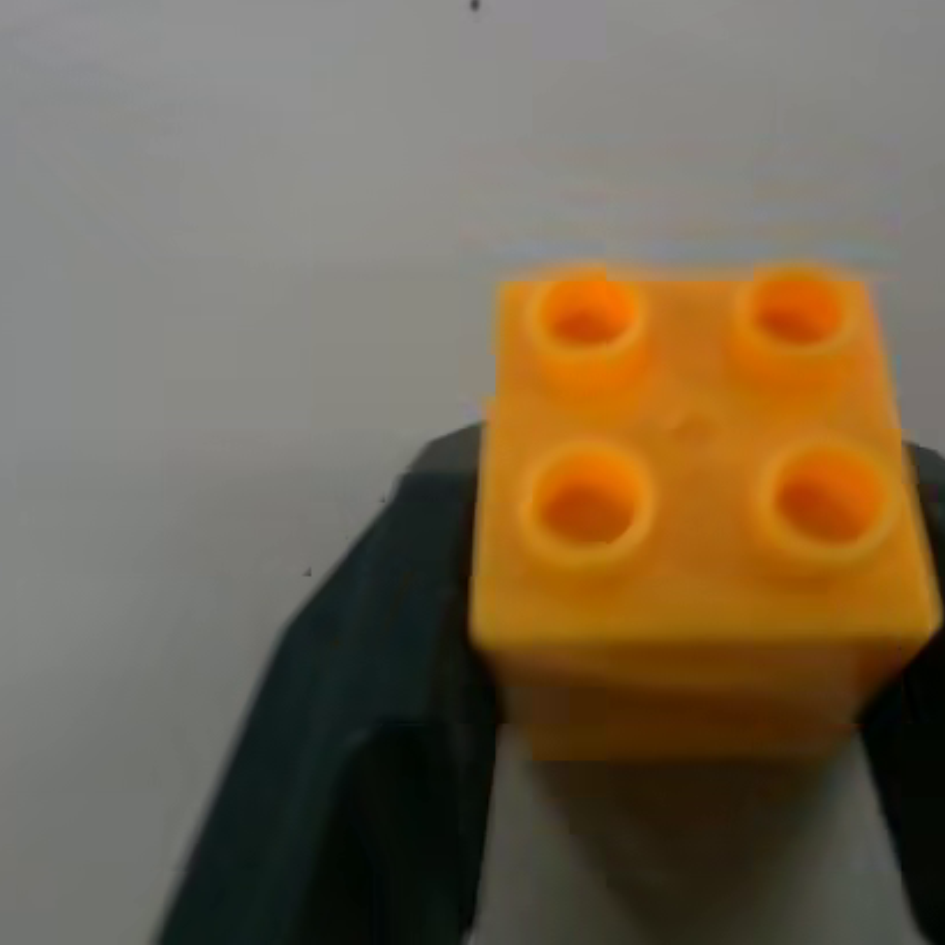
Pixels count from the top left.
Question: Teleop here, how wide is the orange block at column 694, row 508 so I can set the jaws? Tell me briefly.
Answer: For the orange block at column 694, row 508, the width is 1.3 in.

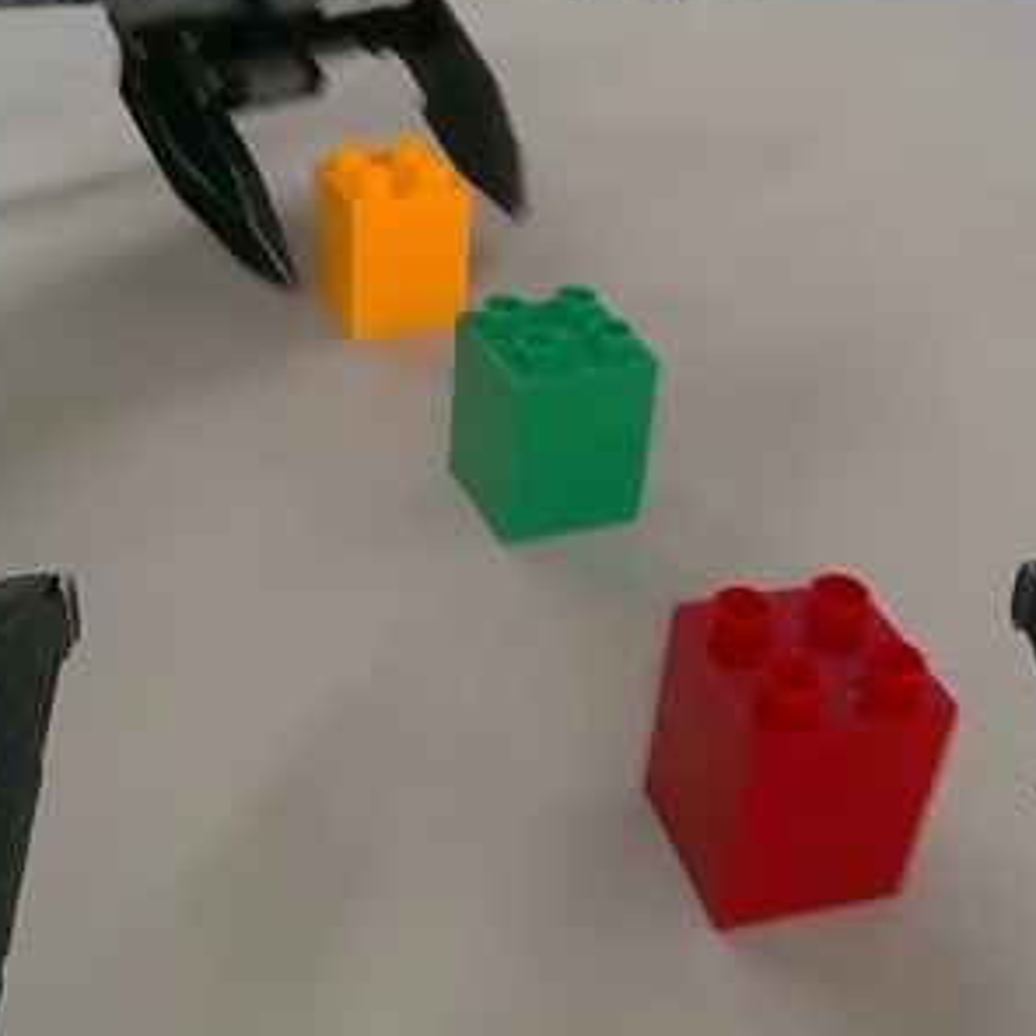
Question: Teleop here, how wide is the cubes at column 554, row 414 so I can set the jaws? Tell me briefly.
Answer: For the cubes at column 554, row 414, the width is 1.6 in.

